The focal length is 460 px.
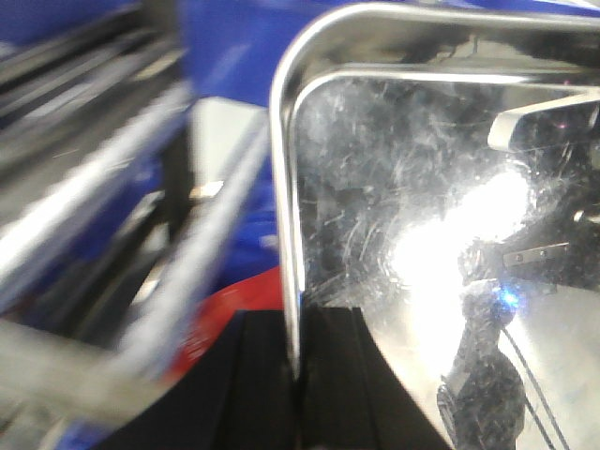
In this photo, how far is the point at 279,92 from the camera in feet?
0.473

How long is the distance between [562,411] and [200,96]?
2.051 ft

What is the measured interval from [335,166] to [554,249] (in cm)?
8.6

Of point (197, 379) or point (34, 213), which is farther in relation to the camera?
point (34, 213)

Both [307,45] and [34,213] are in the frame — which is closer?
[307,45]

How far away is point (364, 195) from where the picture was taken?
14.7 centimetres

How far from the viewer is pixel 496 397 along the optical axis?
0.149 m

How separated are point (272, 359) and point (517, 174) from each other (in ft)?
0.376

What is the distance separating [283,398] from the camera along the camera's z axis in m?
0.082

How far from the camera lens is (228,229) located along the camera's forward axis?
1.779 ft

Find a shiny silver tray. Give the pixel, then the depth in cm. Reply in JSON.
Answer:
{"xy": [421, 187], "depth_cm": 15.2}

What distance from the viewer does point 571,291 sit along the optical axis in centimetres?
16.7

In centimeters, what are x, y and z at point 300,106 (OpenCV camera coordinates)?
(0.4, -3.2, 15.1)

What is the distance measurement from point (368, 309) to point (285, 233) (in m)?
0.039

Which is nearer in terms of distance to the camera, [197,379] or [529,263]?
[197,379]

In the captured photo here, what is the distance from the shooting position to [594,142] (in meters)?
0.163

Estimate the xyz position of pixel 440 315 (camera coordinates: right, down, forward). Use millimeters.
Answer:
(49, 36, 150)

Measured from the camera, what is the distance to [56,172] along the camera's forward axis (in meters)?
0.477
